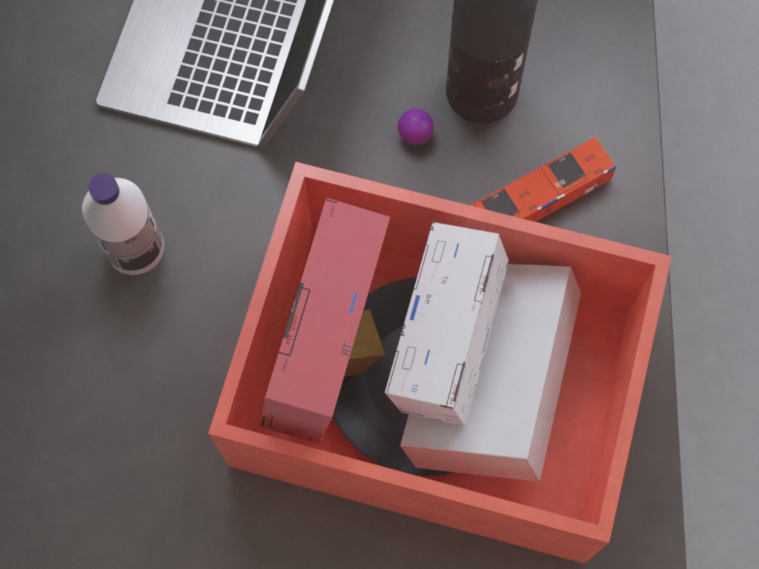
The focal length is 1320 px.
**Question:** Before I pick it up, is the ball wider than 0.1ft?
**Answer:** yes

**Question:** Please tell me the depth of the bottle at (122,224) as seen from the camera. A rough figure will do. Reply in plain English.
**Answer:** 5ft, roughly.

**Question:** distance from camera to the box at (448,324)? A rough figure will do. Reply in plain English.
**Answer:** Around 4ft.

